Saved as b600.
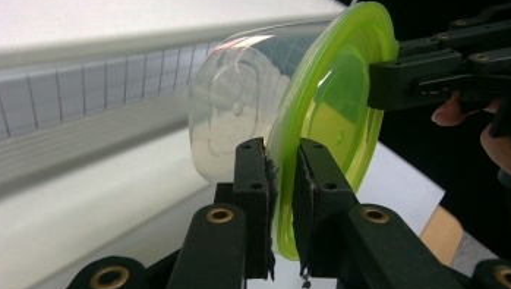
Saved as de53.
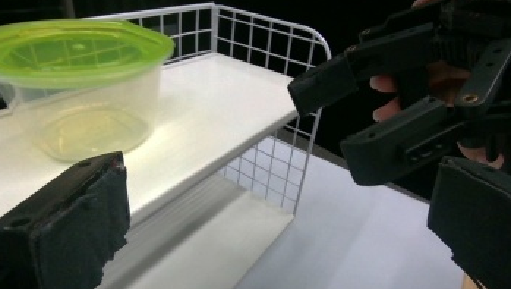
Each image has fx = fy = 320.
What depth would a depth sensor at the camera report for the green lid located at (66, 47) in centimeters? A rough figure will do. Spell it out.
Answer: twenty-one centimetres
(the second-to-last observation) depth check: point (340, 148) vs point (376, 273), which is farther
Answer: point (340, 148)
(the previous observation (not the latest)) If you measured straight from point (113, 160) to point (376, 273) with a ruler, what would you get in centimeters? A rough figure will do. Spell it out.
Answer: thirty-two centimetres
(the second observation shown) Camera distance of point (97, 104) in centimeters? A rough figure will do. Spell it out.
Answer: eighteen centimetres
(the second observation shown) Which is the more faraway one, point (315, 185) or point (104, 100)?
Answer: point (315, 185)
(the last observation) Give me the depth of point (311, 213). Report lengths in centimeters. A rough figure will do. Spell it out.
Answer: forty-six centimetres
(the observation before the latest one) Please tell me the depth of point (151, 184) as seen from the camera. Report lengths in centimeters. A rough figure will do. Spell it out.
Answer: thirty-two centimetres
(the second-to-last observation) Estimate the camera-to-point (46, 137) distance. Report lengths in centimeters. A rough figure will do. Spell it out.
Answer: thirty-two centimetres
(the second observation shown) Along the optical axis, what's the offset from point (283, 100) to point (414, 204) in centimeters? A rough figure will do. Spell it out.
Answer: twenty-one centimetres
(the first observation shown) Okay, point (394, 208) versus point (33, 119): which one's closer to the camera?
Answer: point (33, 119)
